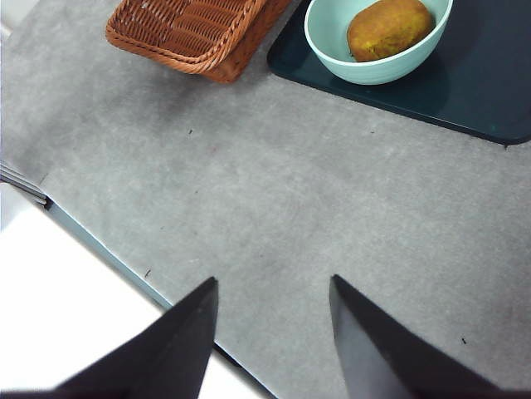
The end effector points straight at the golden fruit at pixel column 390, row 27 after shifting ninety-seven millimetres to the right and ninety-one millimetres up.
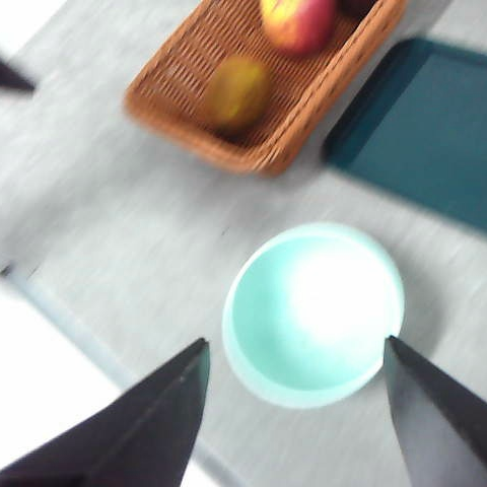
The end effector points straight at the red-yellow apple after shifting four millimetres to the right and one hundred nine millimetres up.
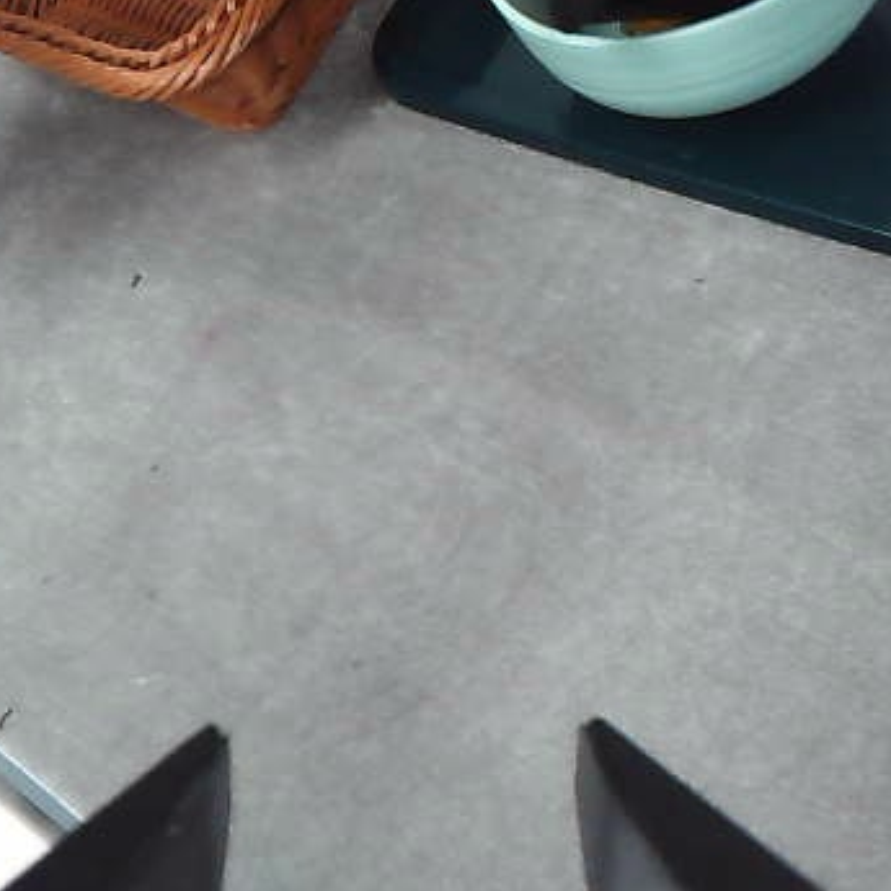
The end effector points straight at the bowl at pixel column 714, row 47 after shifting seventy-seven millimetres to the right and sixty-eight millimetres up.
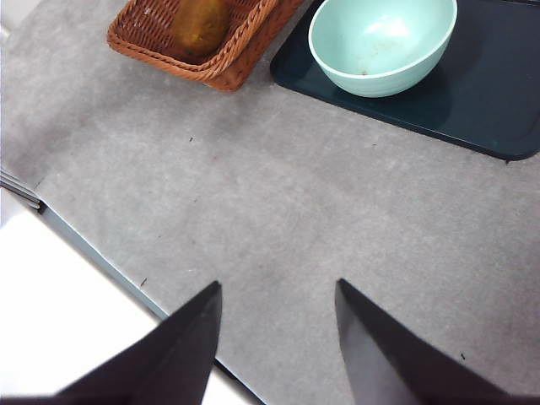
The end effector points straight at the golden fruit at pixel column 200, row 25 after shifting eighty-three millimetres to the left and one hundred millimetres up.
